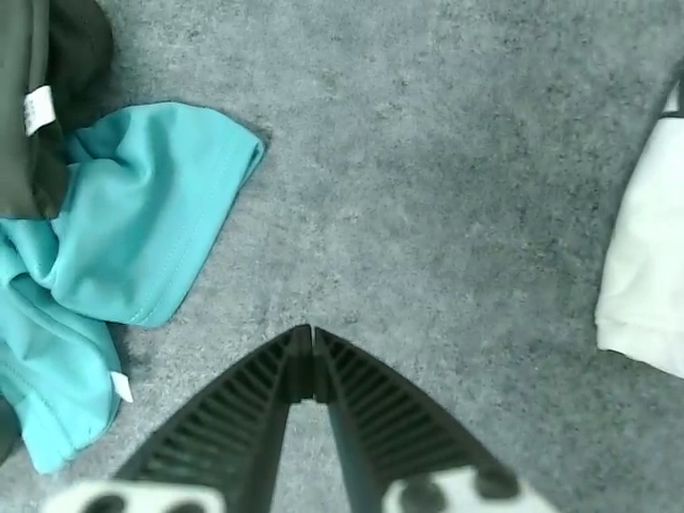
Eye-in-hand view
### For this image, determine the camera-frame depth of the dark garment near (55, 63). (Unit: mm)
205

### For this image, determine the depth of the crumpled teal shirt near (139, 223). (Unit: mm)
220

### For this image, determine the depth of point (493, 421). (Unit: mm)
241

